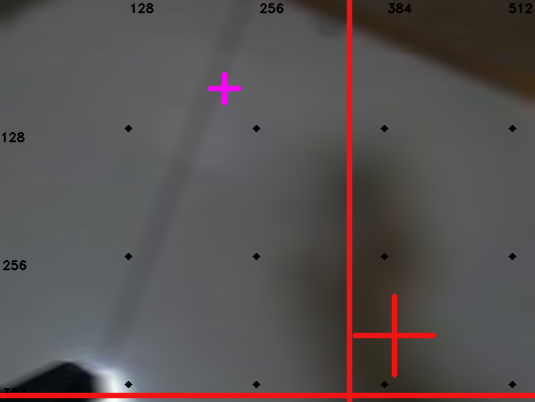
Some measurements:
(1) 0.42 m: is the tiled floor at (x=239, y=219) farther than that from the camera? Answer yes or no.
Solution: yes
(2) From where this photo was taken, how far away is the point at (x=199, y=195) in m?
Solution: 0.681 m
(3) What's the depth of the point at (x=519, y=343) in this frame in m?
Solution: 0.663 m
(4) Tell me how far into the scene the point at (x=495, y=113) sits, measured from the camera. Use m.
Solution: 0.688 m
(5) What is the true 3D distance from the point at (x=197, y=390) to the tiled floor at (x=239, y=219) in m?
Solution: 0.141 m
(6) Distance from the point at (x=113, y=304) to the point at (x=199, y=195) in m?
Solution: 0.112 m
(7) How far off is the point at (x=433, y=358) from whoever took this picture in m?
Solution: 0.663 m
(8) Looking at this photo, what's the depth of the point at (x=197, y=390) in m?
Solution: 0.659 m
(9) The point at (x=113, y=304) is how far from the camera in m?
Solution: 0.668 m
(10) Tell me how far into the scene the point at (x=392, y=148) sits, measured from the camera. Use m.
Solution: 0.685 m
